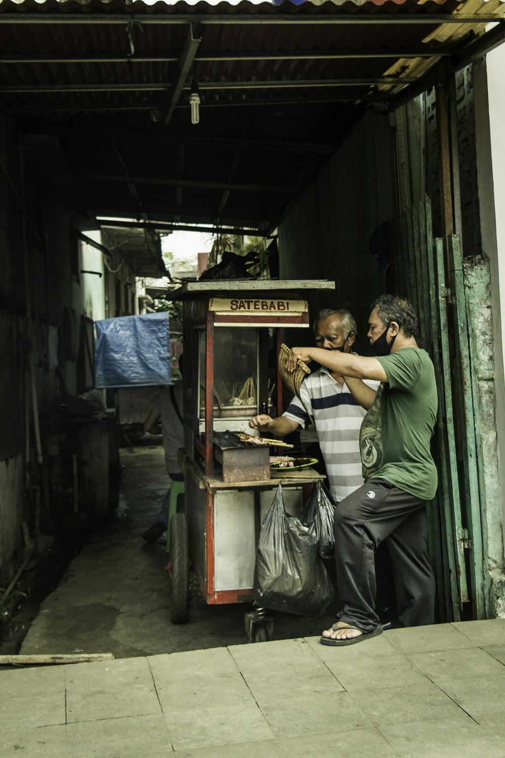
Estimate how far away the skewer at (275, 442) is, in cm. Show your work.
Edge pixels: (261, 440), (293, 445)
Real span ≈ 22.7 cm
Apparent span = √((293 − 261)² + (445 − 440)²) = 32 px
Focal length ≈ 690 px
Depth = focal length × real span / apparent span = 690 × 22.7 / 32 = 489.5 cm
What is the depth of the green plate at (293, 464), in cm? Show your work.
Edge pixels: (269, 464), (317, 462)
Real span ≈ 33.5 cm
Apparent span = √((317 − 269)² + (464 − 462)²) = 48 px
Depth = focal length × real span / apparent span = 690 × 33.5 / 48 = 481.6 cm
